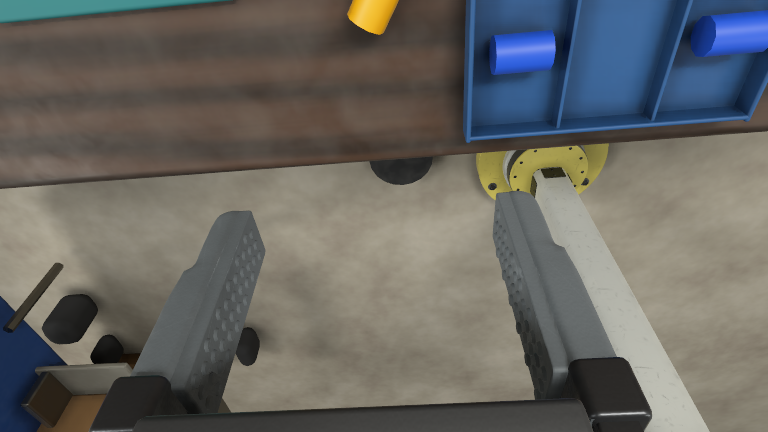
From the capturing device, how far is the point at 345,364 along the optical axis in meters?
2.01

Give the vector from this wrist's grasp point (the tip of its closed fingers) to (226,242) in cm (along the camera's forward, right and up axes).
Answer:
(-1.4, -3.9, -0.5)

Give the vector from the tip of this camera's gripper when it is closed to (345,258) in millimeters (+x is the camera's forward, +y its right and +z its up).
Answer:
(1447, -134, -149)

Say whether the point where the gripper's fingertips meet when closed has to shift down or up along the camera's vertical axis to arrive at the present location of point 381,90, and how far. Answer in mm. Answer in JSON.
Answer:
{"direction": "up", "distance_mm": 103}

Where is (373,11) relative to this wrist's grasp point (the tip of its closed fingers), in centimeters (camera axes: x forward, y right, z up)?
(16.3, -0.4, 13.8)

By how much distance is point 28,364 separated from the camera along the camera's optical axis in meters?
1.45

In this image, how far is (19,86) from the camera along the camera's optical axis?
35.7 cm

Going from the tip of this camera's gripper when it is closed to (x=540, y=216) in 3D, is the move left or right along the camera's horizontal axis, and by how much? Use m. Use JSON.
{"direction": "right", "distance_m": 0.043}

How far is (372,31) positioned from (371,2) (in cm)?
1.9

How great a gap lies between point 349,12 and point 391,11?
0.095 ft

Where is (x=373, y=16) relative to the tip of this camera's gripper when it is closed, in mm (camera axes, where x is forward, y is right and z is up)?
(165, -4, 135)

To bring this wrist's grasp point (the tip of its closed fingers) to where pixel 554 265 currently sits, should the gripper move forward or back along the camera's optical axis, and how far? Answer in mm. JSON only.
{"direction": "back", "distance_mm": 32}

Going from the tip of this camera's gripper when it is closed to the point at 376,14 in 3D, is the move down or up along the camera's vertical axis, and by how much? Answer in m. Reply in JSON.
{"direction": "up", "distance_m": 0.136}

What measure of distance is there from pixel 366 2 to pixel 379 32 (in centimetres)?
2.2

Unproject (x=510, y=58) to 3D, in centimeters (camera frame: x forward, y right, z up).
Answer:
(30.9, 8.8, 11.0)

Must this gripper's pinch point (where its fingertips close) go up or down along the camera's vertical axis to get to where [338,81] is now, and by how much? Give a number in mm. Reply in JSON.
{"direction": "up", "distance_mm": 109}

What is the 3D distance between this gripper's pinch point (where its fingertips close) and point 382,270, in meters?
1.50

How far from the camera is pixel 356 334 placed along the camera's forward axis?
1.86 m

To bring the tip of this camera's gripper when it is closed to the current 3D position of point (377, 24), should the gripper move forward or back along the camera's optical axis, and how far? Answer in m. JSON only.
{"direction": "forward", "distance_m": 0.170}

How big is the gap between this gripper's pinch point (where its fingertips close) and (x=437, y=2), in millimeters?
244
